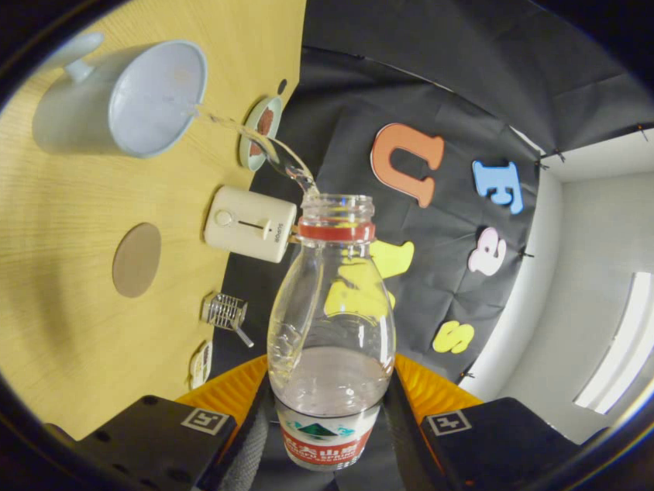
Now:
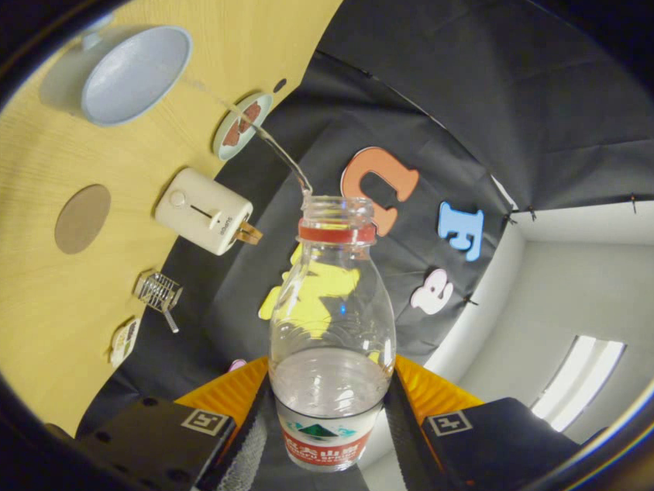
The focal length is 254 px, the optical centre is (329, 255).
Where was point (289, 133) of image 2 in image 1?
[308, 129]
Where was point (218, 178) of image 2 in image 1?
[253, 189]
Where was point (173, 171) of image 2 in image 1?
[210, 192]
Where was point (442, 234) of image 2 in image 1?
[482, 193]
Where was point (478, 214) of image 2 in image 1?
[510, 166]
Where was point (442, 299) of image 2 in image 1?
[498, 258]
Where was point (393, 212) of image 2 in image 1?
[429, 182]
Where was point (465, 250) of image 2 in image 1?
[508, 204]
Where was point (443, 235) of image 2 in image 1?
[483, 193]
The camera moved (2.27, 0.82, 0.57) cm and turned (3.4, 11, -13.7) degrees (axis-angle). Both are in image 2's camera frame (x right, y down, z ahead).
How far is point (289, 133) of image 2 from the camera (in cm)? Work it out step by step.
Same point in image 1: (308, 129)
Lens distortion: too large to triangulate
Depth by eye ≈ 72.9 cm
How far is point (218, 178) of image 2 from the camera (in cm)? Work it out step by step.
Same point in image 1: (253, 189)
Lens distortion: too large to triangulate
Depth by eye ≈ 68.0 cm
